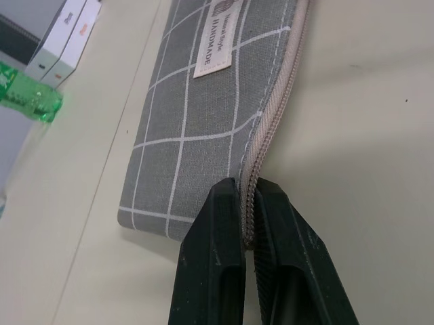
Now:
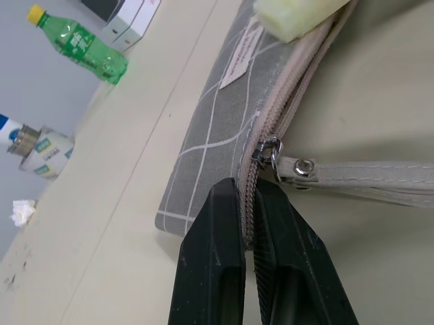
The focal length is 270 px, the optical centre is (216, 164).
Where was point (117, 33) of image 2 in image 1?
[45, 68]
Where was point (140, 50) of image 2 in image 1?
[75, 81]
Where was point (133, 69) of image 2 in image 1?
[70, 101]
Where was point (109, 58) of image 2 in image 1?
[39, 93]
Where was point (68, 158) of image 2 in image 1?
out of view
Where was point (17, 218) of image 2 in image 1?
out of view
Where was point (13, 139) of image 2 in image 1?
out of view
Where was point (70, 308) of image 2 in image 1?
out of view
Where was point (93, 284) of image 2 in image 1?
out of view
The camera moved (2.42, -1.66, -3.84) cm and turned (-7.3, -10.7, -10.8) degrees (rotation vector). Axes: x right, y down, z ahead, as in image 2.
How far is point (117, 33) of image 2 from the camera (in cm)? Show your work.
Match in image 1: (45, 68)
Lens distortion: small
Without the rotation = (45, 68) rotated by (7.3, 10.7, 10.8) degrees = (124, 12)
Parallax in y = 12 − 33 = -21 px
Pixels from centre = 12 − 164 = -152 px
Depth = (focal length × move down − pixels from centre × move ahead) ÷ parallax = (270 × (-1.66) − (-152) × (-3.84)) ÷ (-21) = (-448.2 − 583.68) ÷ (-21) = -1031.88 ÷ (-21) = 49.1 cm
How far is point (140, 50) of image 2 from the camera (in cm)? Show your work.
Match in image 1: (75, 81)
Lens distortion: small
Without the rotation = (75, 81) rotated by (7.3, 10.7, 10.8) degrees = (149, 29)
Parallax in y = 29 − 50 = -21 px
Pixels from centre = 29 − 164 = -135 px
Depth = (focal length × move down − pixels from centre × move ahead) ÷ parallax = (270 × (-1.66) − (-135) × (-3.84)) ÷ (-21) = (-448.2 − 518.4) ÷ (-21) = -966.6 ÷ (-21) = 46.0 cm
